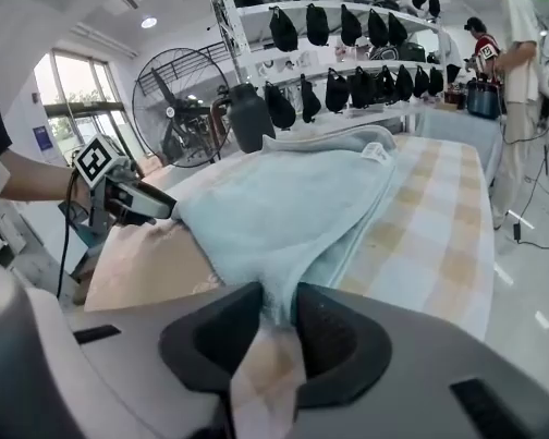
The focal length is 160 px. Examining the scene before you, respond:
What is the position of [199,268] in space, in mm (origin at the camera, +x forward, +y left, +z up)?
(179, 86, -58)

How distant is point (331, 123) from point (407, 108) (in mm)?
770

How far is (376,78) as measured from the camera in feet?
2.528

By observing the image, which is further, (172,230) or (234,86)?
(234,86)

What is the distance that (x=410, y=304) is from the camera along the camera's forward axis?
0.291ft

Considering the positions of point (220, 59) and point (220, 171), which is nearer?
point (220, 171)

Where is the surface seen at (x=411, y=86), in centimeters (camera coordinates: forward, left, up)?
(78.1, -106.0, 99.7)

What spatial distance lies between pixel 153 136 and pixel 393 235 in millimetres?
6758

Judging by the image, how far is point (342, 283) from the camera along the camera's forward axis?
12.3 centimetres

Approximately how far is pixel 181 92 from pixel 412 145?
268.00 inches

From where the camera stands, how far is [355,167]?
0.178m

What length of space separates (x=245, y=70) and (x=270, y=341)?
3.489 feet

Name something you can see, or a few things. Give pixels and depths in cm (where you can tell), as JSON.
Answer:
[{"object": "fan", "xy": [183, 106], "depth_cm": 81.5}, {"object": "towel", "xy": [288, 204]}]

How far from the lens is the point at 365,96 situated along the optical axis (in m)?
0.797

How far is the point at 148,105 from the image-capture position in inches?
164.45

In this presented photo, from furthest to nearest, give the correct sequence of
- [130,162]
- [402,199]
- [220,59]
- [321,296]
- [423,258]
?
[220,59]
[130,162]
[402,199]
[423,258]
[321,296]

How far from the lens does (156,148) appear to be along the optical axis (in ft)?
15.270

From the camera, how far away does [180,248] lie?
219 mm
